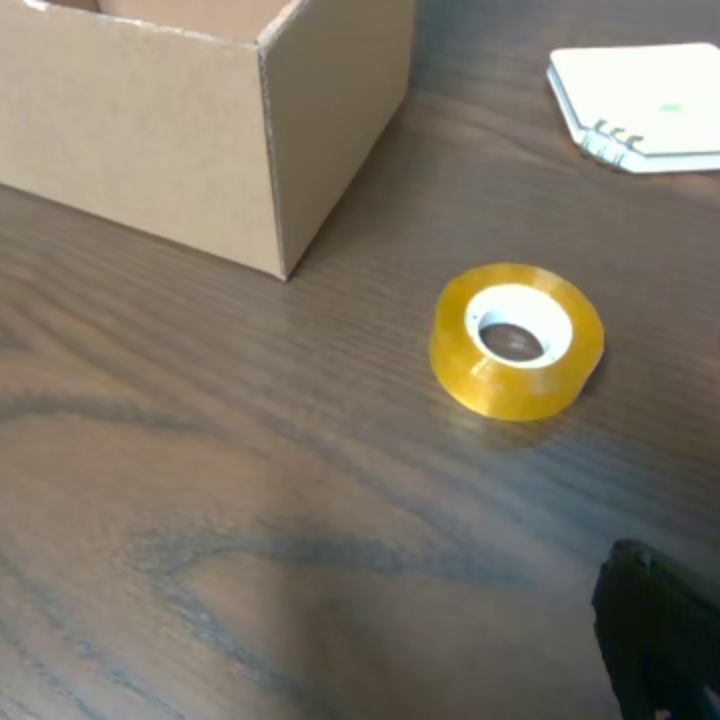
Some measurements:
Along the approach direction, how far is the tape roll at pixel (517, 341) past the fingertips? I need it in mm.
Answer:
147 mm forward.
By how much, and which way, is the tape roll at pixel (517, 341) off to the side of the gripper? I need it in mm.
Answer:
Probably 87 mm right.
